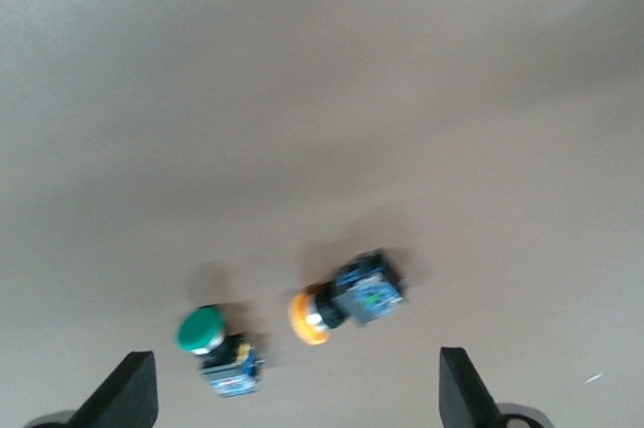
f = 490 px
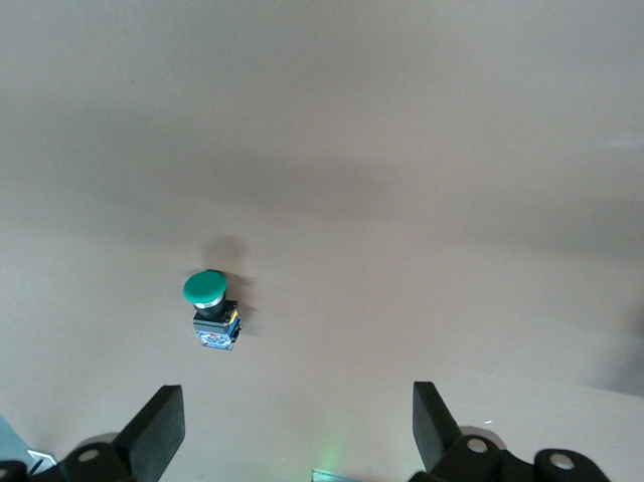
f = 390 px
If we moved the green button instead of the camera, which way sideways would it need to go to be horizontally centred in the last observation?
right

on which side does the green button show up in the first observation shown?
left

